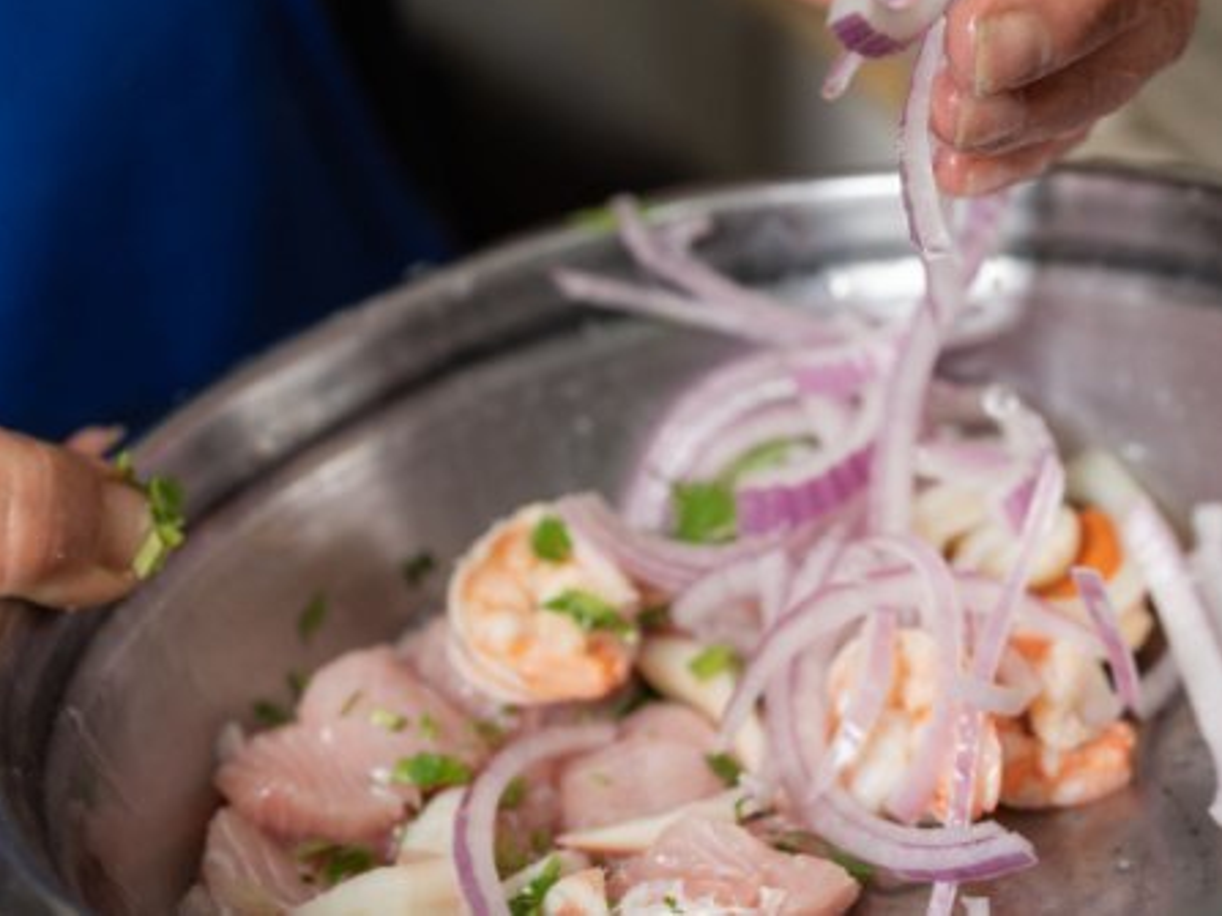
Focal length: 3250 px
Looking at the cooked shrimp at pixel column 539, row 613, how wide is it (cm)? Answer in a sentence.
The span of the cooked shrimp at pixel column 539, row 613 from edge to edge is 3.4 cm.
